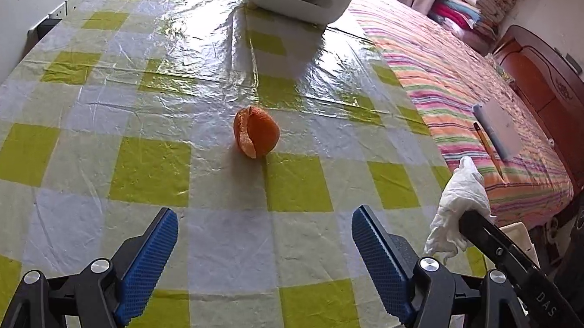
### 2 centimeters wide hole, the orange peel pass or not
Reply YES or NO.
NO.

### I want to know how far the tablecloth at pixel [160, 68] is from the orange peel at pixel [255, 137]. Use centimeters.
13.9 centimeters.

